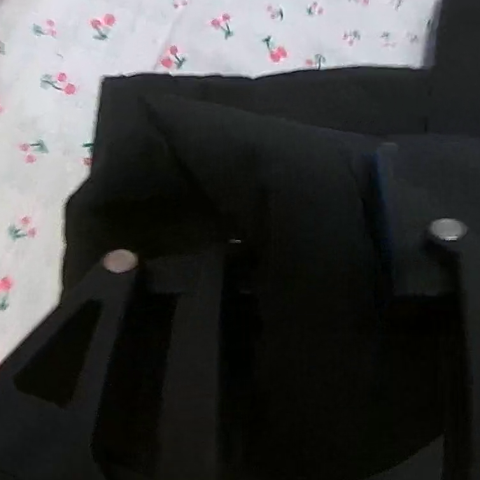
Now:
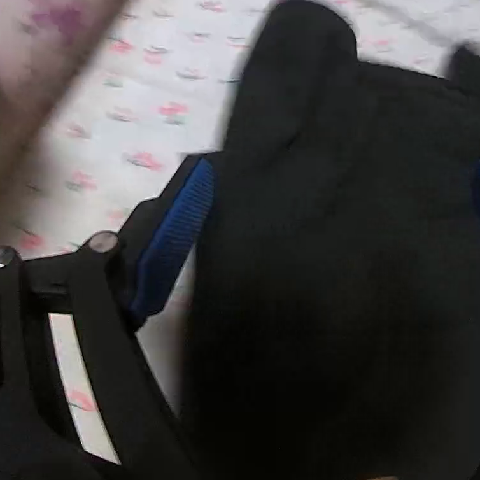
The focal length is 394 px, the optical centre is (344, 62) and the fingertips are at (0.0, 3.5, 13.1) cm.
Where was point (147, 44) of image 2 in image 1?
out of view
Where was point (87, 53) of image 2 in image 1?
out of view
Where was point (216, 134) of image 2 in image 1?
[148, 54]
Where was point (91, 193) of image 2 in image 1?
[1, 120]
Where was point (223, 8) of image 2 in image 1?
out of view
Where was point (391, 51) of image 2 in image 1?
out of view
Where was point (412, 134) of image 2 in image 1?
[394, 75]
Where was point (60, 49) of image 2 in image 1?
out of view
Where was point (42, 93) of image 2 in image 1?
out of view
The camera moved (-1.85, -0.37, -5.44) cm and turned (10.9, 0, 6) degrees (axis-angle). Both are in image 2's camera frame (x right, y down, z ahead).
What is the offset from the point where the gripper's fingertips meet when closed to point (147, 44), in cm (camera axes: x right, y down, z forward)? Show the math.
Match in image 1: out of view, so can't triangulate
Depth by eye ≈ 25.9 cm
Right of the camera ≈ -14.2 cm
Down from the camera ≈ -1.3 cm
From the fingertips = (right, down, depth) − fingertips = (-14.2, -1.3, 25.9) − (0.0, 3.5, 13.1) = (-14.2, -4.8, 12.8) cm
Would closing now pinch that exact spot? no
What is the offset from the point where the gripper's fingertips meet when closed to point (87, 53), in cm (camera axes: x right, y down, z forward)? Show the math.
Match in image 1: out of view, so can't triangulate
Depth by eye ≈ 22.7 cm
Right of the camera ≈ -17.5 cm
Down from the camera ≈ -0.7 cm
From the fingertips = (right, down, depth) − fingertips = (-17.5, -0.7, 22.7) − (0.0, 3.5, 13.1) = (-17.5, -4.2, 9.6) cm
Would closing now pinch that exact spot? no
